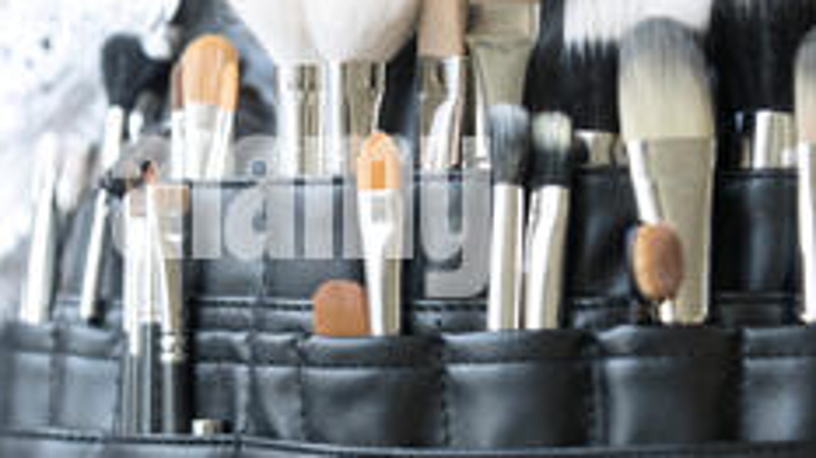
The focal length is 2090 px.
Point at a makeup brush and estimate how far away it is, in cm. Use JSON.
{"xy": [670, 148], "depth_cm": 54.3}
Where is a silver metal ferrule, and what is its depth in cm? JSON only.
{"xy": [103, 215], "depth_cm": 61.8}
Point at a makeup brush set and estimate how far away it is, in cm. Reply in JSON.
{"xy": [513, 124], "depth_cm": 54.7}
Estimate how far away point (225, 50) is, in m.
0.593
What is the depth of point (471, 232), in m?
0.555
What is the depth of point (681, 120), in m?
0.541
